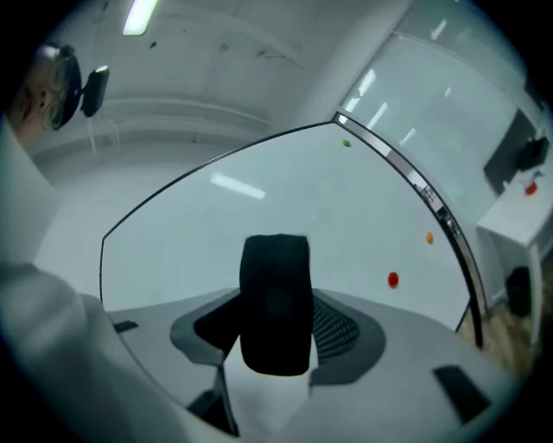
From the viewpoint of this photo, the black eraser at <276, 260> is nine centimetres away.
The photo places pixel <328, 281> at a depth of twenty-three centimetres.
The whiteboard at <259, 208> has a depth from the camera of thirty centimetres.
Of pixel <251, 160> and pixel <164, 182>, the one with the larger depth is pixel <164, 182>.
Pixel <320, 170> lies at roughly thirty-four centimetres from the camera.
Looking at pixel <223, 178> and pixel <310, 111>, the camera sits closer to pixel <223, 178>.
